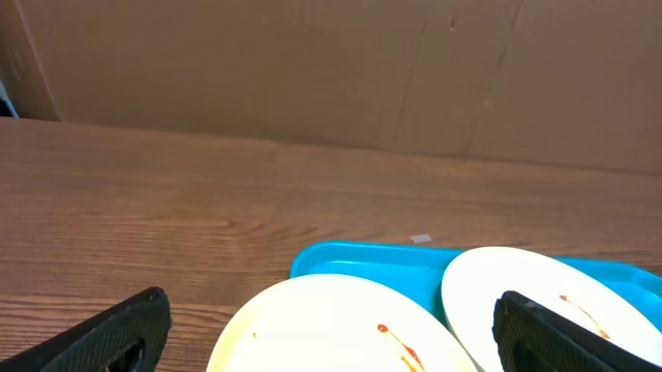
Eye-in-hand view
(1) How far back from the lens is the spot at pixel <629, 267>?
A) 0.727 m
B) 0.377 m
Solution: B
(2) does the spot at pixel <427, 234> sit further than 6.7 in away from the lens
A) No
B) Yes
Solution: B
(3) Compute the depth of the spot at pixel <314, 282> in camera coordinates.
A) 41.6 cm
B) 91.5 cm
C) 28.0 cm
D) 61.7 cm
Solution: C
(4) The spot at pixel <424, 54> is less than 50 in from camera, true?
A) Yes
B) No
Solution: A
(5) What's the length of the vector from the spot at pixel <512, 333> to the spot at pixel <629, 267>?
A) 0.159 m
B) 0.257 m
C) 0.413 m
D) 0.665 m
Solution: C
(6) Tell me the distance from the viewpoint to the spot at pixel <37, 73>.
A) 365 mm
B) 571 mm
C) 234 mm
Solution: B
